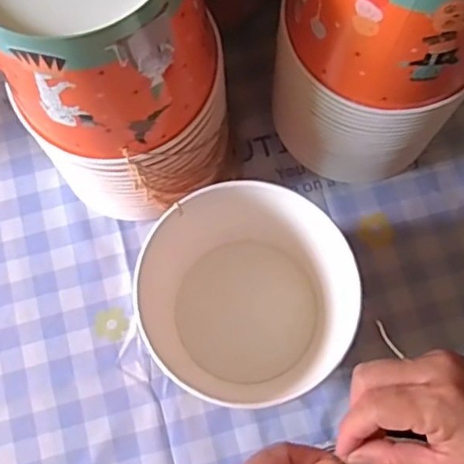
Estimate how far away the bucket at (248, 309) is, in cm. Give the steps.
Endpoints: (132, 290), (362, 290)
True size ≈ 19.0 cm
Size in pixels = 362 - 132 = 230 px
Focal length ≈ 610 px
Distance = focal length * true size / size in pixels = 610 * 19.0 / 230 = 50.4 cm
